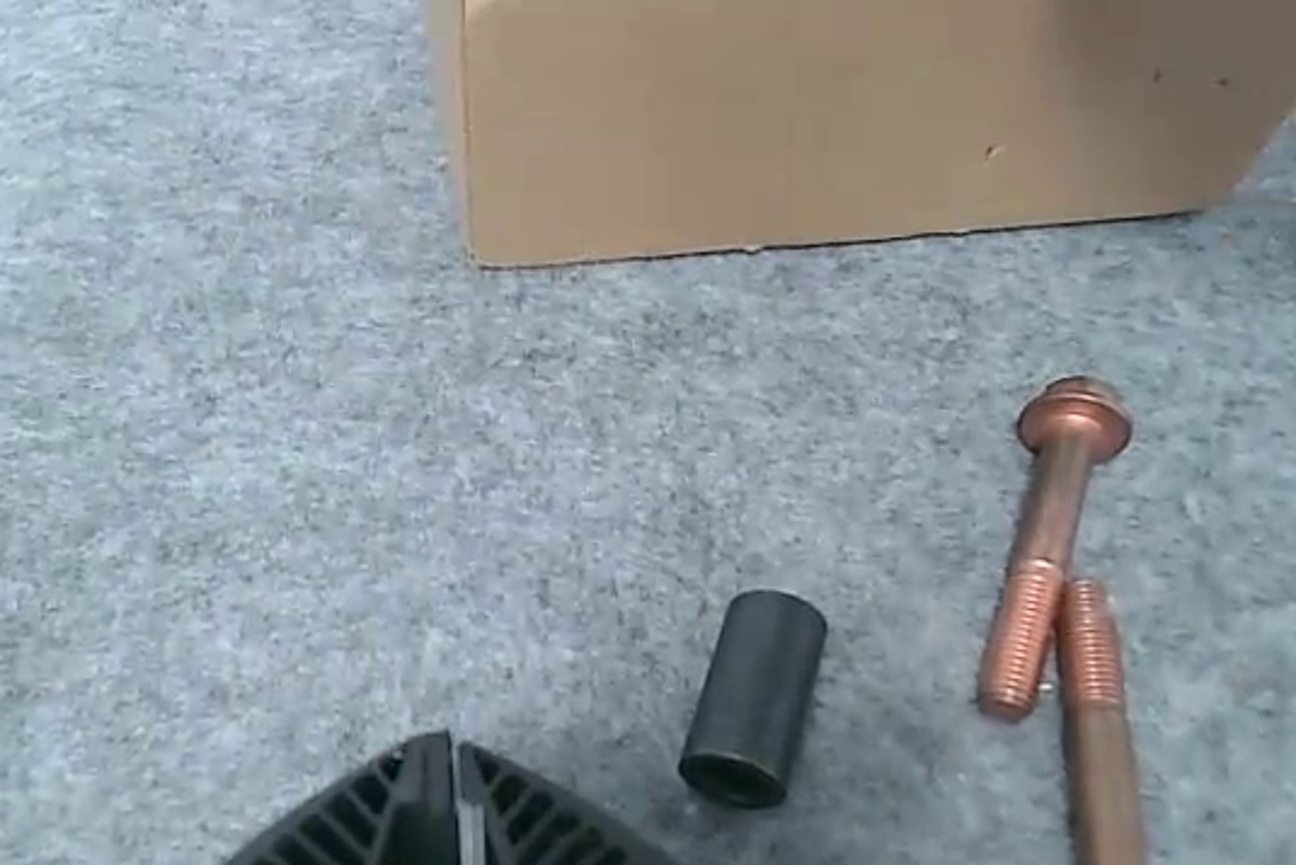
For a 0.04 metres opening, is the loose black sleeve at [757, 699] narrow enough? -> yes
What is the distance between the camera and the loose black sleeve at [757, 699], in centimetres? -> roughly 18.0 centimetres
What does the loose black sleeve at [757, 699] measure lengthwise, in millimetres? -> roughly 38 millimetres
